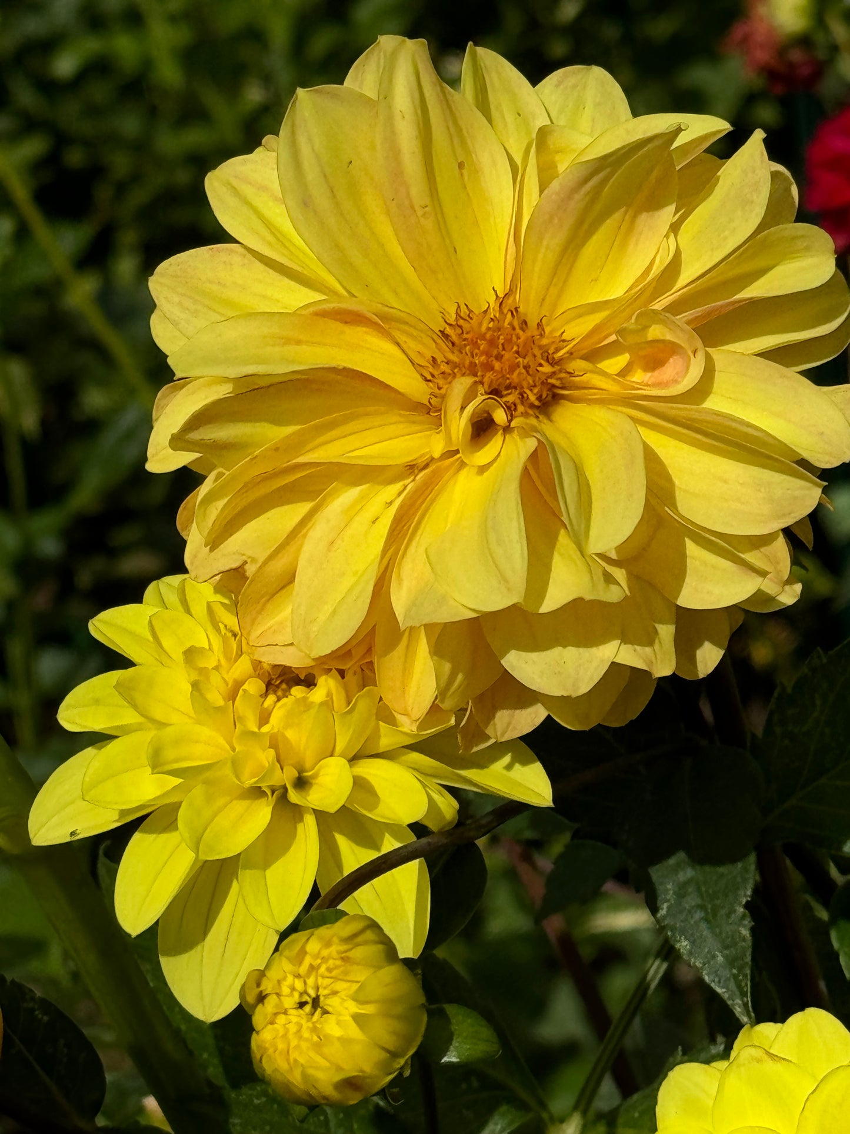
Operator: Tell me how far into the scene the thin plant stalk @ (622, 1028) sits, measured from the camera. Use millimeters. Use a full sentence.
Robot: The depth of the thin plant stalk @ (622, 1028) is 395 mm.
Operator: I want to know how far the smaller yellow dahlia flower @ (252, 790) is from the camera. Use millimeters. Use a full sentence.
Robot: The depth at the smaller yellow dahlia flower @ (252, 790) is 358 mm.
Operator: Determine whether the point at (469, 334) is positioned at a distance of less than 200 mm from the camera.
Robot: No.
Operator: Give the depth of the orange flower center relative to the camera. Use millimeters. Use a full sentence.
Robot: The distance between the camera and the orange flower center comes out to 353 mm.
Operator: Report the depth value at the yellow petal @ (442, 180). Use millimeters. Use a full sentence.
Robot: The range from the camera to the yellow petal @ (442, 180) is 350 mm.
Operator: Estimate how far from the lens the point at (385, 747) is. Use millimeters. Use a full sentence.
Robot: Along the camera's viewing axis, the point at (385, 747) is 352 mm out.
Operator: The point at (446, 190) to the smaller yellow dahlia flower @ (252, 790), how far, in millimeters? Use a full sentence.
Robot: As the crow flies, the point at (446, 190) to the smaller yellow dahlia flower @ (252, 790) is 122 mm.
